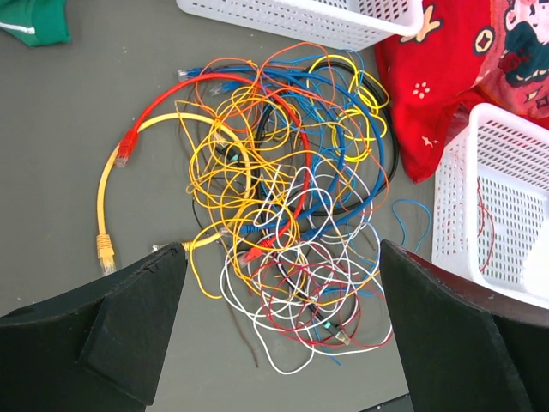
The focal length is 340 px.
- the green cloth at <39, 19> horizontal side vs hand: Left
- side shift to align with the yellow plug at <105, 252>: 0.173 m to the left
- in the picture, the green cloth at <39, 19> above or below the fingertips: Above
